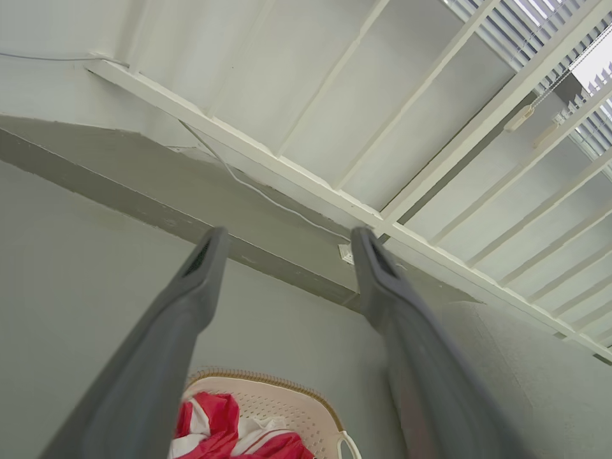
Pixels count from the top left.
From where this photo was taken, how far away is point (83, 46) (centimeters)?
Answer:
About 56.3 cm.
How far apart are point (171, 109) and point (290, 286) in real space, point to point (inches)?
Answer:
Around 21.1 in, point to point.
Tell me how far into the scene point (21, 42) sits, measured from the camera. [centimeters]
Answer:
The camera is 48.7 cm from point (21, 42).
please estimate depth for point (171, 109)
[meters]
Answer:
Somewhere near 0.680 m.
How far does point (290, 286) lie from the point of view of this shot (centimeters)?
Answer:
I'd say 86.4 cm.
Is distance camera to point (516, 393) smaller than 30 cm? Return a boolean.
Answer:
False
